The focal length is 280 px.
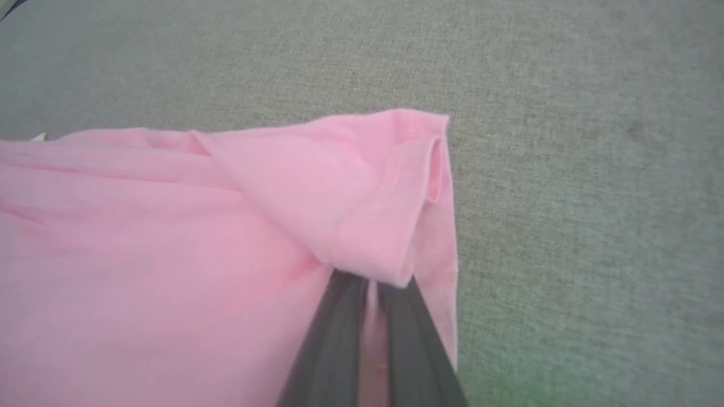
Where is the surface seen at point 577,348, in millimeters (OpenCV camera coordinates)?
(63, 42, 77)

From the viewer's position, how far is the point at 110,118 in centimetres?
15.3

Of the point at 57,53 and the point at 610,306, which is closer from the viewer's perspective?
the point at 610,306

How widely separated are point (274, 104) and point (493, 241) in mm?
108

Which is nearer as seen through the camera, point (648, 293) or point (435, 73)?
point (648, 293)

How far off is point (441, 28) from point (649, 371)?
0.462 feet

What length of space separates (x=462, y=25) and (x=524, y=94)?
0.142ft

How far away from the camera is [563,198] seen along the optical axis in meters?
0.09

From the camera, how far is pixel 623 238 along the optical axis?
83 mm

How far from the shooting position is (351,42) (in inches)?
5.13

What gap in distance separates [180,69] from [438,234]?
162 millimetres

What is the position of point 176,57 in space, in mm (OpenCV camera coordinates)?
(-105, -83, 157)

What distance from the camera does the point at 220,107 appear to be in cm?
13.5

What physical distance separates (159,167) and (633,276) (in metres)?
0.19

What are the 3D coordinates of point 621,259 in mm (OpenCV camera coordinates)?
(79, 17, 82)

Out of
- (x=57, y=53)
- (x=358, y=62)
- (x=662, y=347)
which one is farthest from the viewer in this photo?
(x=57, y=53)

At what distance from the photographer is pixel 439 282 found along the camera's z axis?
0.298 ft

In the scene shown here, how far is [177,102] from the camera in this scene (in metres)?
0.14

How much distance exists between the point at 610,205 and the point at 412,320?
0.08 metres

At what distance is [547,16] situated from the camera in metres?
0.11

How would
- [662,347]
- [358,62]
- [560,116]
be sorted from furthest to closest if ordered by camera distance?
[358,62] → [560,116] → [662,347]

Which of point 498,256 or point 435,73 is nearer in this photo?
point 498,256

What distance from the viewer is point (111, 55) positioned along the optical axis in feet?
0.58
